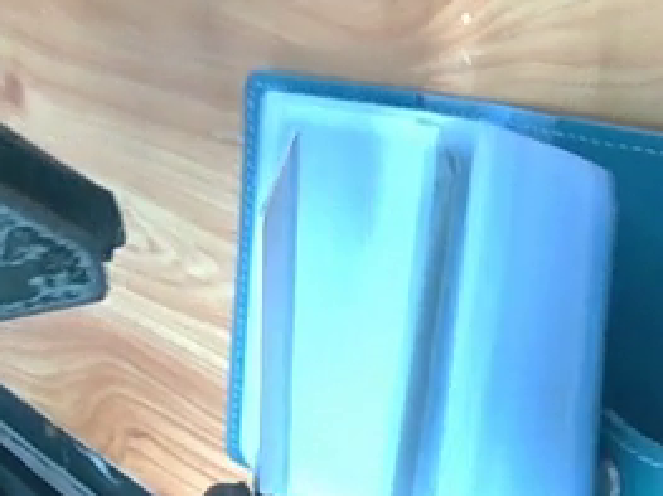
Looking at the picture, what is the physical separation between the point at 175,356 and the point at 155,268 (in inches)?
1.07

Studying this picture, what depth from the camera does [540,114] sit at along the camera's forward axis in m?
0.21

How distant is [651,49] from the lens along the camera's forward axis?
0.20m

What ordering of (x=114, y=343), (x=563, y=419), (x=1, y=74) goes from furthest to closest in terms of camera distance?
(x=1, y=74) > (x=114, y=343) > (x=563, y=419)

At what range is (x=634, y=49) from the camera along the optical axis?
0.20 m

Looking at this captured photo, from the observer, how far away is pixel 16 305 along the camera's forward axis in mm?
209

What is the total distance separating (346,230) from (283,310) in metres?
0.03

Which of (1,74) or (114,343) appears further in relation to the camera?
(1,74)

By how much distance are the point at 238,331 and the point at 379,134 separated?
3.04 inches

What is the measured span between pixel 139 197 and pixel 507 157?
15.9cm

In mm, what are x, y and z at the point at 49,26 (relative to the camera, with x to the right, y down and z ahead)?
(-93, -72, 363)

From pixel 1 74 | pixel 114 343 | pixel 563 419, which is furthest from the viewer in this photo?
pixel 1 74

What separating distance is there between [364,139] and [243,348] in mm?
73

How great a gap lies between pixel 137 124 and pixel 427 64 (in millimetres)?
119

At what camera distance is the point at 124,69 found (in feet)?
1.08

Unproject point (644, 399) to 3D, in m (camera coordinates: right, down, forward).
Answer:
(0.051, 0.025, 0.176)

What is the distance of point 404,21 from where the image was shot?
9.47 inches

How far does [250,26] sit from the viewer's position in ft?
0.92

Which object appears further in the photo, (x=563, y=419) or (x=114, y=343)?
(x=114, y=343)

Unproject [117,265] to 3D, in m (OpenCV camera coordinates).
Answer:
(-0.068, 0.006, 0.345)

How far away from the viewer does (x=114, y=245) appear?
220mm

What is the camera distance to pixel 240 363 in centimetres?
28.6
